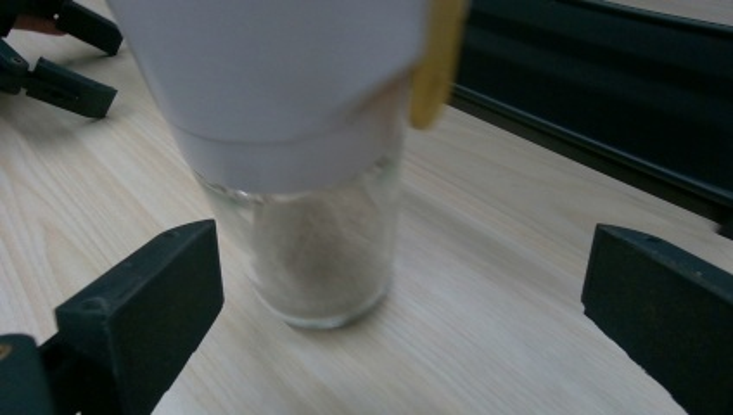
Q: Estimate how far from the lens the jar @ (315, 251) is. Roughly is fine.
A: Around 0.13 m.
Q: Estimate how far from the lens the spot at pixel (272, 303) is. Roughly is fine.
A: Around 0.16 m.
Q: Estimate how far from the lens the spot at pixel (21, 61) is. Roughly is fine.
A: Around 0.25 m.
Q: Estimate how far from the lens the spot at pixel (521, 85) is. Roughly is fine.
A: Around 0.29 m.
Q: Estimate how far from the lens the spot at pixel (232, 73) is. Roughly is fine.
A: Around 0.09 m.
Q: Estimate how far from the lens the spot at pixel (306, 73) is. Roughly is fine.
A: Around 0.09 m.
